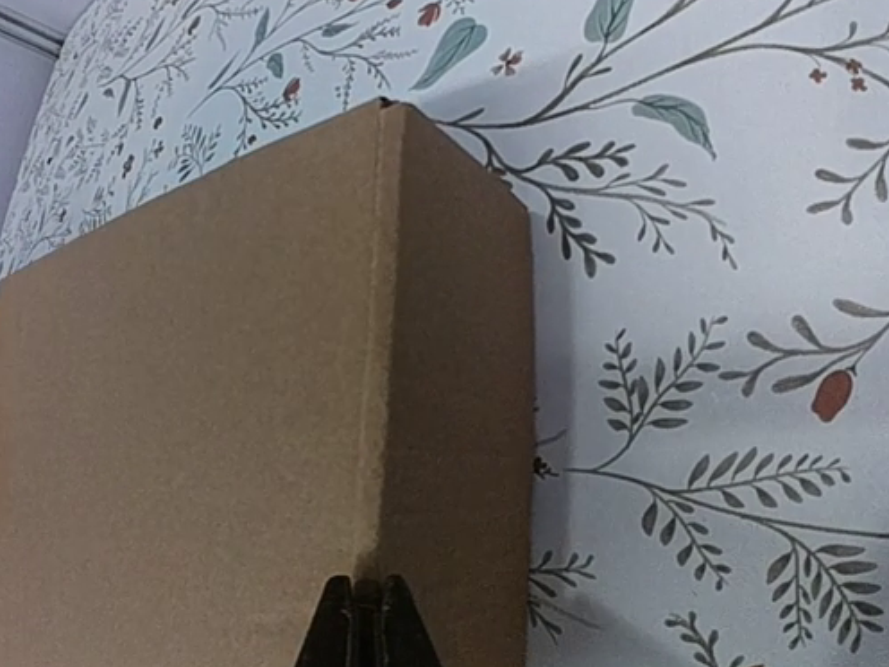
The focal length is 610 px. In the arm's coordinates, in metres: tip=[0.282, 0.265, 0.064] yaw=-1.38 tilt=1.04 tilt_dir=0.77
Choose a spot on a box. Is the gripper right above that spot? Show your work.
Box: pixel (255, 391)
Going straight down, the gripper lands at: (446, 585)
Error right in the image ≈ -0.028 m
Error up in the image ≈ 0.040 m
Image right, in the arm's axes = (cos(yaw), sin(yaw)) = (cos(-1.38), sin(-1.38)) = (0.190, -0.982)
Image up, in the arm's axes = (-sin(yaw), cos(yaw)) = (0.982, 0.190)
Move = error right × image right + error up × image up = -0.028 × (0.190, -0.982) + 0.040 × (0.982, 0.190) = (0.034, 0.035) m
Target = tip + move = (0.282, 0.265) + (0.034, 0.035) = (0.316, 0.300) m
Distance to move = √(0.034² + 0.035²) = 0.049 m
Lined up (within 0.02 m)? 0.049 ≥ 0.02, so no
